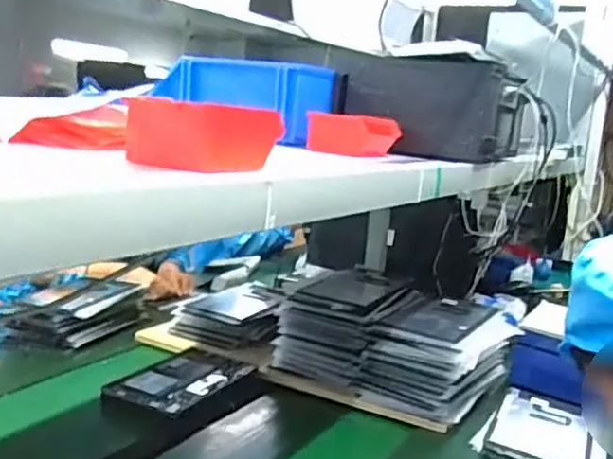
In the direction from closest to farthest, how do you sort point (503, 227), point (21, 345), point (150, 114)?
point (150, 114) < point (21, 345) < point (503, 227)

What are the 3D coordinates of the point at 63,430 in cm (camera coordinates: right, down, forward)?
(-41.0, 33.9, 113.6)

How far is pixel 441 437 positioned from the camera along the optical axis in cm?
114.6

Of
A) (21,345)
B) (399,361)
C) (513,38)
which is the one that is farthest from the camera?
(513,38)

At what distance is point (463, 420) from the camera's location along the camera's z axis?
1203mm

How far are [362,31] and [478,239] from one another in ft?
3.342

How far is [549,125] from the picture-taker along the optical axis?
141.6 centimetres

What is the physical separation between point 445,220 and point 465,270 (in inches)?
5.34

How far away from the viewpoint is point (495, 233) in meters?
1.565

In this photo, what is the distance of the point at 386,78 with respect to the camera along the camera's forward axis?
50.50 inches

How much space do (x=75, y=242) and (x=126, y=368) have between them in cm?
91.6

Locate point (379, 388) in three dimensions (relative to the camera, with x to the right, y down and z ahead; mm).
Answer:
(136, 295, 1220)

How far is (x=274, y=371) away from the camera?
4.389 feet

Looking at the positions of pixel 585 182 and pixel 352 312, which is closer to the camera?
pixel 352 312

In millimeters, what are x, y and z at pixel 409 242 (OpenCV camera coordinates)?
(273, 35, 1732)

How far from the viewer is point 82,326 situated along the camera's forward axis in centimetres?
142.9

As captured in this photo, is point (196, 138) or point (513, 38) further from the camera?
point (513, 38)

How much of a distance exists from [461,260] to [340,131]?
64.4cm

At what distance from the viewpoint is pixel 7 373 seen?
1.432 metres

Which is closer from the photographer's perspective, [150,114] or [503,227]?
[150,114]

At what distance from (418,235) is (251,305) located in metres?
0.483

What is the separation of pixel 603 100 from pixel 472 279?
4.290 feet

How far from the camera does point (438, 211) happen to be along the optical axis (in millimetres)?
1662
